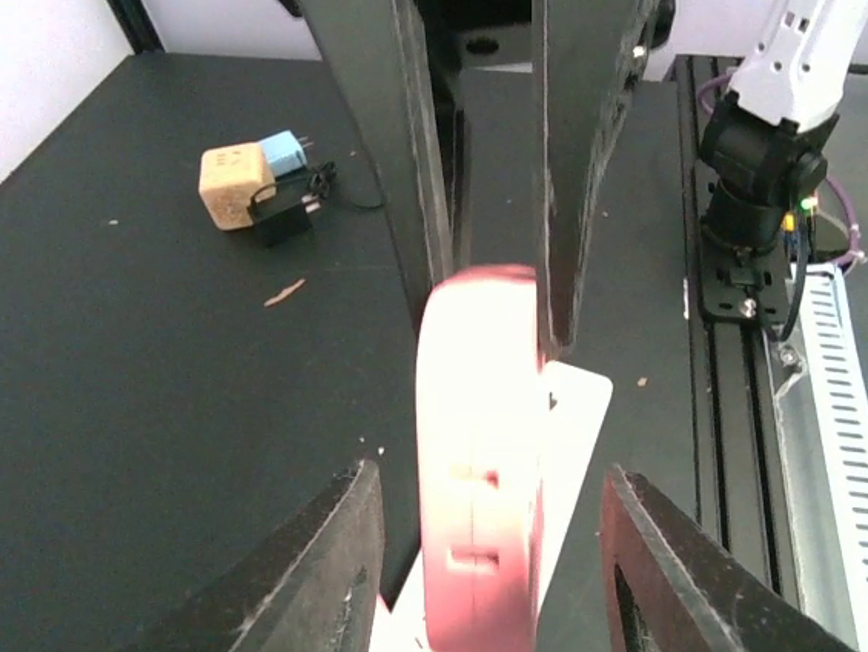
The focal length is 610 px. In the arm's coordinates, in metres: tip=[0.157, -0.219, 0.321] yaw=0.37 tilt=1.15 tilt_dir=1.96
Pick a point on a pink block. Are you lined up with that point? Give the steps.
Pink block: pixel (481, 395)
Where the gripper would land if lowered vertically: (492, 504)
Gap right in the picture: about 0.000 m
Gap up in the picture: about 0.010 m
Picture right, in the arm's axes = (cos(yaw), sin(yaw)) = (cos(0.37), sin(0.37)) = (0.932, 0.362)
Picture up, in the arm's axes = (-sin(yaw), cos(yaw)) = (-0.362, 0.932)
Move = gap right * picture right + gap up * picture up = 0.000 * (0.932, 0.362) + 0.010 * (-0.362, 0.932) = (-0.004, 0.009) m
Target = tip + move = (0.157, -0.219) + (-0.004, 0.009) = (0.153, -0.210) m
Length of the move = sqrt((-0.004)^2 + 0.009^2) = 0.010 m
Lined up (within 0.02 m)? 0.010 < 0.02, so yes
